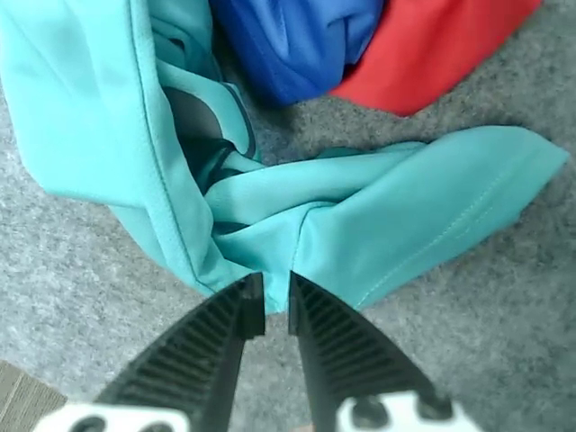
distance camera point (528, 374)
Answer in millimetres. Maybe 198 millimetres.
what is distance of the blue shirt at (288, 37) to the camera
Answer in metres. I'd estimate 0.145 metres.
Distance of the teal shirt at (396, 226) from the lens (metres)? It's roughly 0.164 metres from the lens.
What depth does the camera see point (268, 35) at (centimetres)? Maybe 15.2 centimetres.
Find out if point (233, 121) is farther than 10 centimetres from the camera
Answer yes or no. Yes.
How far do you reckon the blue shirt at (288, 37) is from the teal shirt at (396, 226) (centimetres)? ~8.3 centimetres
